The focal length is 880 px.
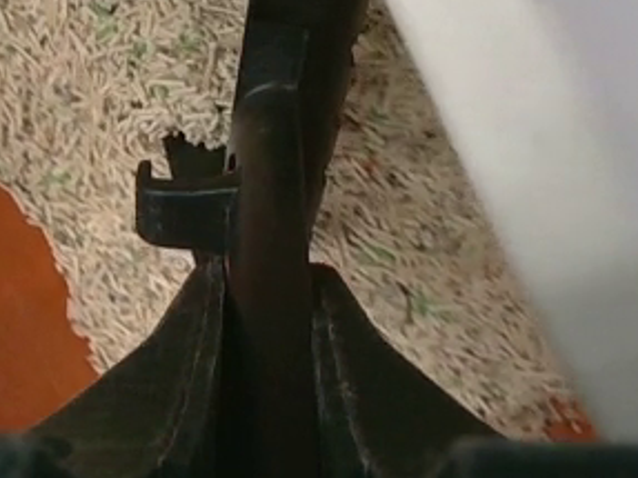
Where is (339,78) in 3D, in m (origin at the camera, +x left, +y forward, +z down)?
(-0.004, 0.172, -0.032)

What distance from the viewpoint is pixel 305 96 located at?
167mm

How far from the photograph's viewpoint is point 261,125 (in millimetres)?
157

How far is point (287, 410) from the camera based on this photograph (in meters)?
0.105

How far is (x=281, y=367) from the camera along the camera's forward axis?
0.361 ft

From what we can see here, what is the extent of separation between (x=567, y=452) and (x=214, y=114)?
228 millimetres

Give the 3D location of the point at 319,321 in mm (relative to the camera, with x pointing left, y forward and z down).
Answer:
(0, 119, 11)

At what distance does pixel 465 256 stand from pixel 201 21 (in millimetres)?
100

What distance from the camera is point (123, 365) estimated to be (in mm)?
103

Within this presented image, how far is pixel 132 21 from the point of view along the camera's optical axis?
0.838ft

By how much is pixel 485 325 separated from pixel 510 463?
0.697 ft

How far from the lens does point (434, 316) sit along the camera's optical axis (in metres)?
0.249

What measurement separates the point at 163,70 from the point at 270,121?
111 millimetres

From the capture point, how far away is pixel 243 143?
15.5 cm

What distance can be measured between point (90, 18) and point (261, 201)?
0.148 metres

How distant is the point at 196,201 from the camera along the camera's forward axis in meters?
0.152

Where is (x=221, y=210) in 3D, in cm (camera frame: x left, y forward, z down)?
(1.7, 15.2, -0.5)
